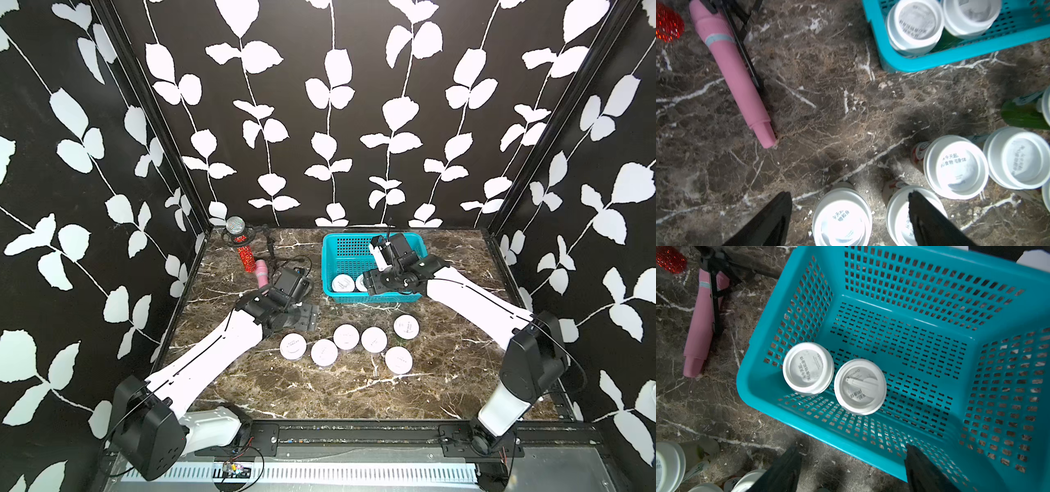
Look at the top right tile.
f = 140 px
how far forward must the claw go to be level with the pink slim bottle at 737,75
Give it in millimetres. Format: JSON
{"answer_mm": 155}
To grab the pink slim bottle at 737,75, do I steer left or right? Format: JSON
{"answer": "left"}
